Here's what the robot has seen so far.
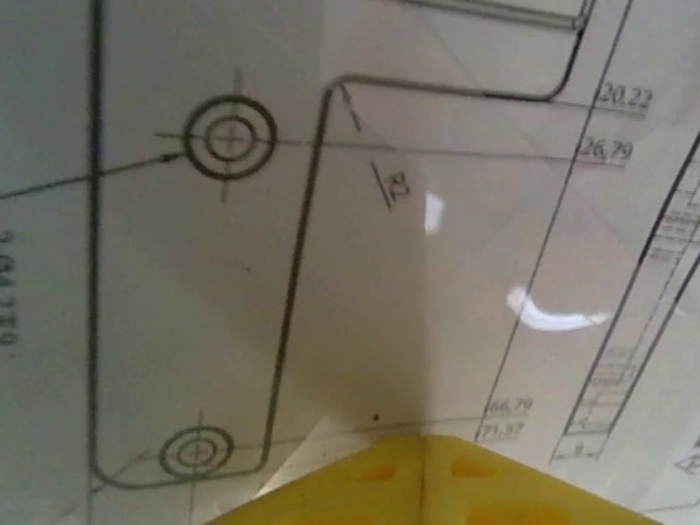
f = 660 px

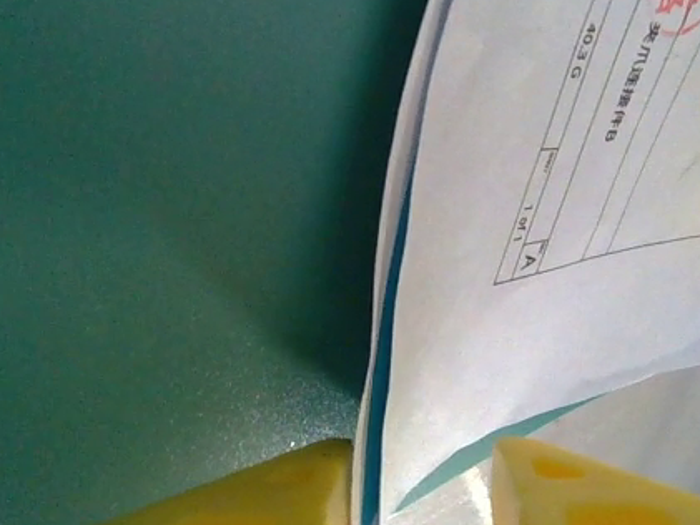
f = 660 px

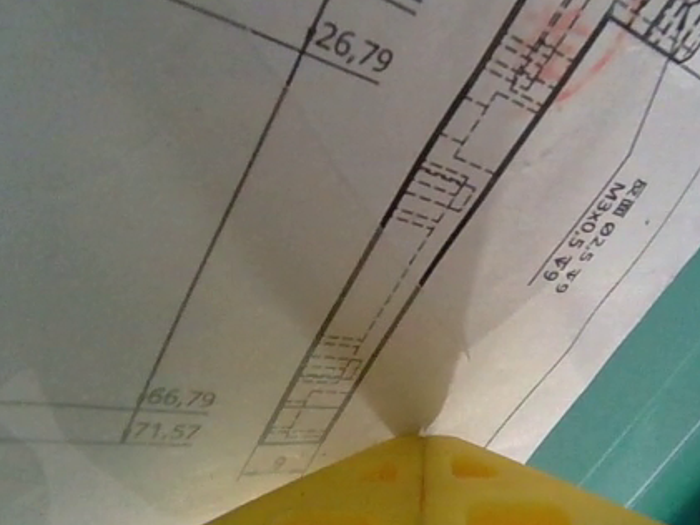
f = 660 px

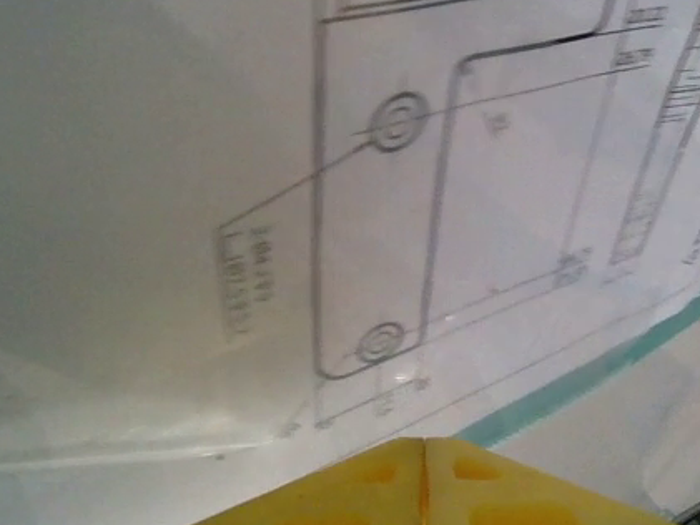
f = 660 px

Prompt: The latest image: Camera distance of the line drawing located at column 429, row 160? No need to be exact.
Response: 9cm

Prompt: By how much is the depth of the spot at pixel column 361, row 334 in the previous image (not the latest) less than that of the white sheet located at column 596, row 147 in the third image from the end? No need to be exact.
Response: 3cm

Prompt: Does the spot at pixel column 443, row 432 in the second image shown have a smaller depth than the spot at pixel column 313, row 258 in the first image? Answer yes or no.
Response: no

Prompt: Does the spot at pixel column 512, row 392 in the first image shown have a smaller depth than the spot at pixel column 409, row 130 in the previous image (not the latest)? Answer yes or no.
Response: no

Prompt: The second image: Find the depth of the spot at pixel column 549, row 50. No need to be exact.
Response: 9cm

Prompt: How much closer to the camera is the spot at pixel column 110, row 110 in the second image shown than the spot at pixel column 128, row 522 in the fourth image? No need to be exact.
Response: 4cm

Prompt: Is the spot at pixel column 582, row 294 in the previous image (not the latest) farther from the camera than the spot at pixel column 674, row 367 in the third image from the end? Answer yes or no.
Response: no

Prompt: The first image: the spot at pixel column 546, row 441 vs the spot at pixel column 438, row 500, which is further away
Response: the spot at pixel column 546, row 441

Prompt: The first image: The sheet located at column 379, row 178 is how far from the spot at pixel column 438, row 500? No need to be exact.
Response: 4cm

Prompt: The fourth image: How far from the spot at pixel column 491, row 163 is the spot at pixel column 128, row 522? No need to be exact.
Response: 8cm

